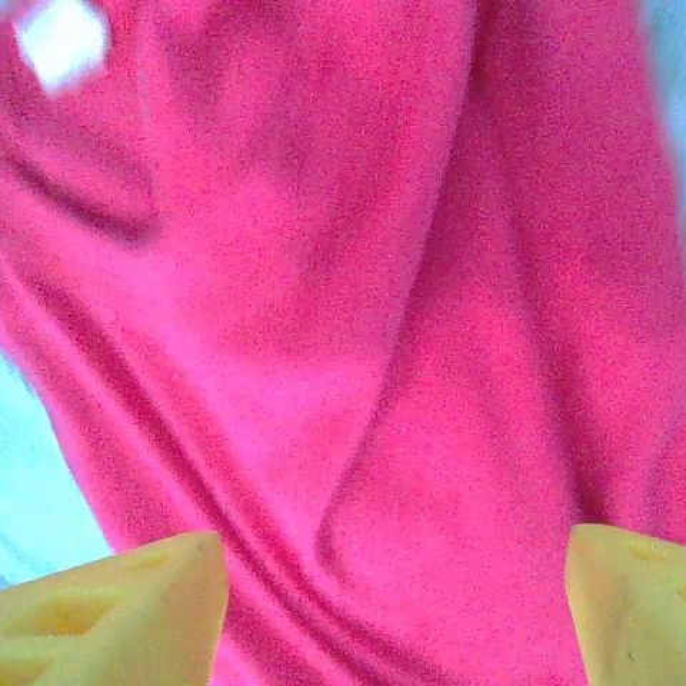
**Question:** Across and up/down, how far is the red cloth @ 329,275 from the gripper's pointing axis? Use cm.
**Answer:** left by 1.9 cm and up by 2.0 cm

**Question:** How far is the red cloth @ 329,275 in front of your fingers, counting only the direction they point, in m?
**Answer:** 0.088 m

